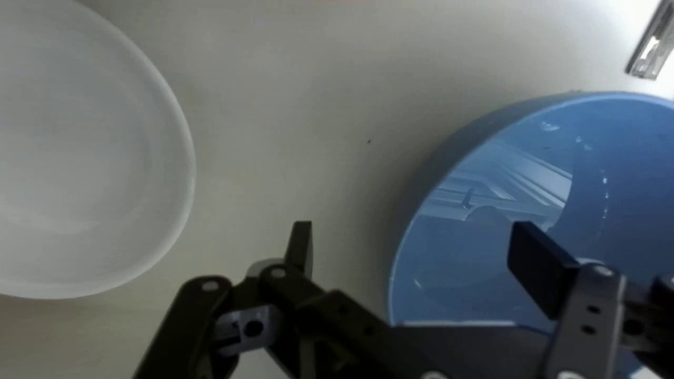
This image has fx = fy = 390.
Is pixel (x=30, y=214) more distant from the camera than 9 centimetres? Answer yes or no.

yes

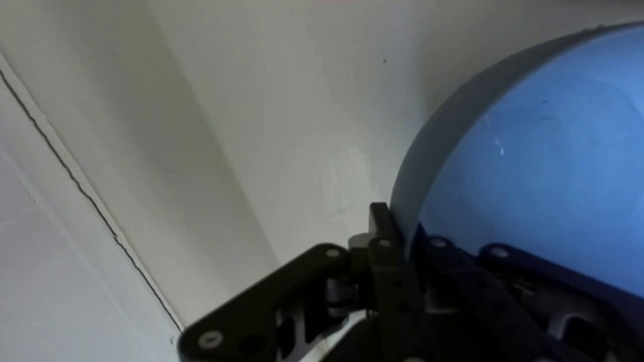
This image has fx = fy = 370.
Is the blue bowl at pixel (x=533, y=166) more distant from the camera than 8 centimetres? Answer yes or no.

yes

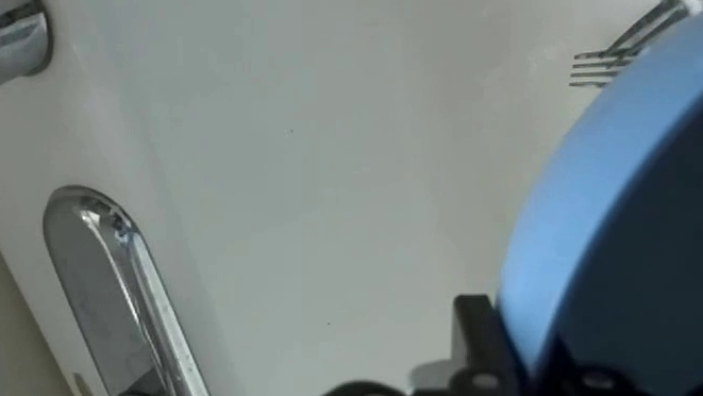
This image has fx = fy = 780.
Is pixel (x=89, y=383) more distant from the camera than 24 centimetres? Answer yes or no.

yes

